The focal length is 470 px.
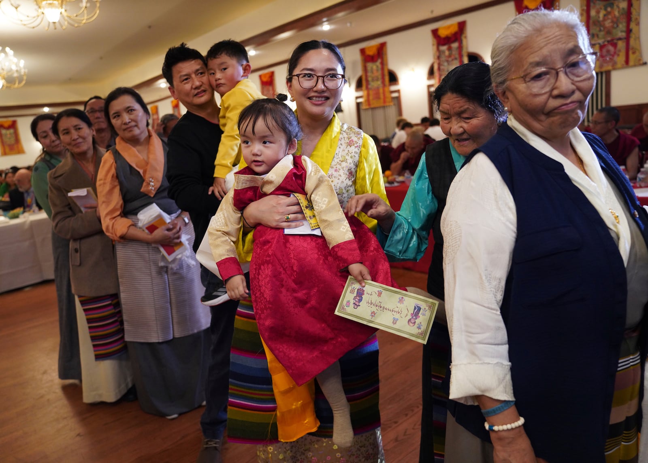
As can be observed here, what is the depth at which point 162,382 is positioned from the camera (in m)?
2.71

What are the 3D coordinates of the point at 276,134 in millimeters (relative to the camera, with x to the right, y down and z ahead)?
(-141, -291, 1424)

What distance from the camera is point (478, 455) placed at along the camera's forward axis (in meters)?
1.13

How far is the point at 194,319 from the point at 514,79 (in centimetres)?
219

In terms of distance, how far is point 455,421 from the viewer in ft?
3.90

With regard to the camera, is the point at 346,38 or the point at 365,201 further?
the point at 346,38

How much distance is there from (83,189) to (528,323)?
263 cm

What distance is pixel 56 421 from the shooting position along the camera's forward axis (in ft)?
9.16

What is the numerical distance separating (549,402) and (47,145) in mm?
3688

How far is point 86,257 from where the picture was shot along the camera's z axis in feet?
9.09

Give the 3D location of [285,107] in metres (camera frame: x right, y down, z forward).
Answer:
(-0.12, -0.38, 1.46)

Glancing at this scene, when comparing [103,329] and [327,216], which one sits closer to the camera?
[327,216]

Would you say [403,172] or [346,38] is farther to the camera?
[346,38]

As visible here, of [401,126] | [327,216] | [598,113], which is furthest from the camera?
[401,126]

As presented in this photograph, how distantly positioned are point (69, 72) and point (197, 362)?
14.1 metres

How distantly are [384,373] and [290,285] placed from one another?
1.78 metres

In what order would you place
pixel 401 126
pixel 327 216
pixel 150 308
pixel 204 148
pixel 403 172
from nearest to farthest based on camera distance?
1. pixel 327 216
2. pixel 204 148
3. pixel 150 308
4. pixel 403 172
5. pixel 401 126

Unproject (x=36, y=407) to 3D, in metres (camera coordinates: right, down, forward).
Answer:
(-1.80, 1.11, 2.97)

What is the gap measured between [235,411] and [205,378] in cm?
127

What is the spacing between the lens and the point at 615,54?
7438mm

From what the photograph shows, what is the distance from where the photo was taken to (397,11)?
30.6 feet

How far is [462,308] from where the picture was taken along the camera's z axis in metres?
0.98

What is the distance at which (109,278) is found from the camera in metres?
2.78
